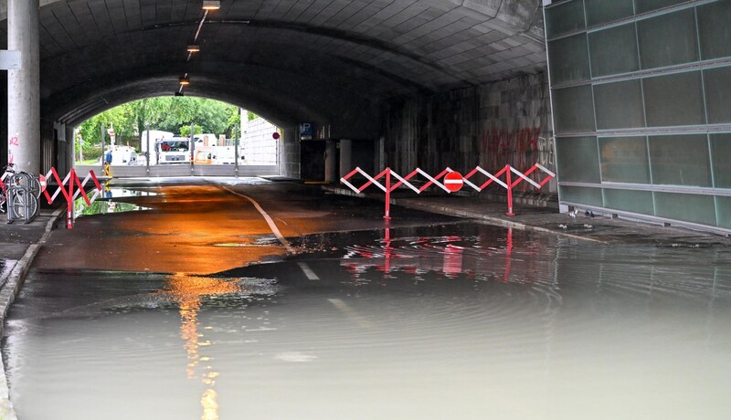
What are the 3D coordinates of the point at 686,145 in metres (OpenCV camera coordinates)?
(6.28, -1.26, 20.27)

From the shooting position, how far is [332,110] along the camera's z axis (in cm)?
4969

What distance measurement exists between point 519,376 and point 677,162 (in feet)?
48.4

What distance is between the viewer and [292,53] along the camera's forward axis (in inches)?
1628

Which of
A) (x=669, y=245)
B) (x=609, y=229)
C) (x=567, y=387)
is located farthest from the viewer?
(x=609, y=229)

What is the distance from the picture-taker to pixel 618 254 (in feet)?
51.5

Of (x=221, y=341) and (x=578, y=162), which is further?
(x=578, y=162)

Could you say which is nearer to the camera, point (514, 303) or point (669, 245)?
point (514, 303)

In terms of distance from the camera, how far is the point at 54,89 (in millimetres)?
40969

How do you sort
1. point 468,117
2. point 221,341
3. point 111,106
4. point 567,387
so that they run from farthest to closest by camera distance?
point 111,106
point 468,117
point 221,341
point 567,387

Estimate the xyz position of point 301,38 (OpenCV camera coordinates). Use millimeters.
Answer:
(-2262, -6102, 36938)

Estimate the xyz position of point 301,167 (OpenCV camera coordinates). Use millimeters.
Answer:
(-3610, -2381, 58125)

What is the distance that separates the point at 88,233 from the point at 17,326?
424 inches

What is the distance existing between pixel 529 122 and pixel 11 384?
2552 cm

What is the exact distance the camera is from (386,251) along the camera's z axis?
16312 mm

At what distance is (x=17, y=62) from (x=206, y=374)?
14925 millimetres

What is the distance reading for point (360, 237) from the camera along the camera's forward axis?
19.0m

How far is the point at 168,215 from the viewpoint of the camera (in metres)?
25.4

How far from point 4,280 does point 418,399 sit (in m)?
6.85

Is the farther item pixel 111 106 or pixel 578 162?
pixel 111 106

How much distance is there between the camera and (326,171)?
55312 millimetres

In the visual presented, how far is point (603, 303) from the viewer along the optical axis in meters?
10.5

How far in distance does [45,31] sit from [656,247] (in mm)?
18397
